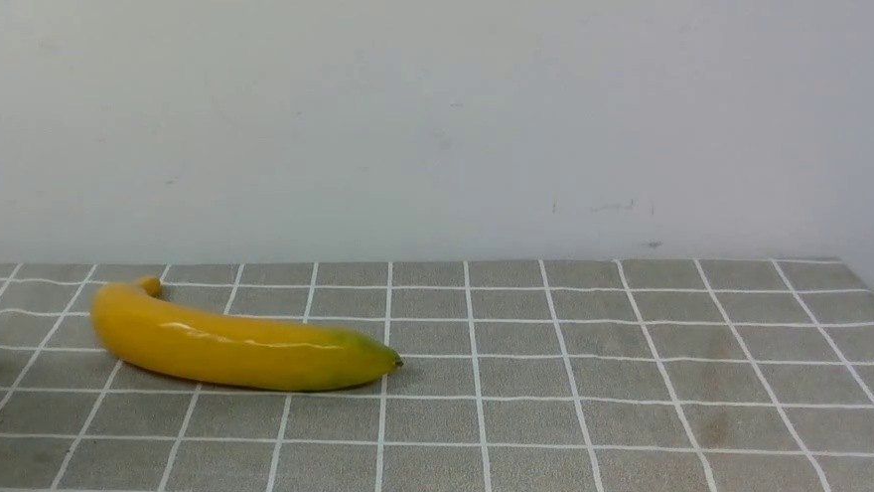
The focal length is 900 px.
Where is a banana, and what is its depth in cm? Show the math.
Position in the image: (191, 344)
Edge pixels: (91, 307), (366, 382)
Span in pixels = √((366 − 91)² + (382 − 307)²) = 285 px
Real span ≈ 15.8 cm
Distance = focal length × real span ÷ span in pixels = 900 × 15.8 ÷ 285 = 49.9 cm
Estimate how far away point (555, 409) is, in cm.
44.4
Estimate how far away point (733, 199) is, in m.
0.558
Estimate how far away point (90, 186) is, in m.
0.574
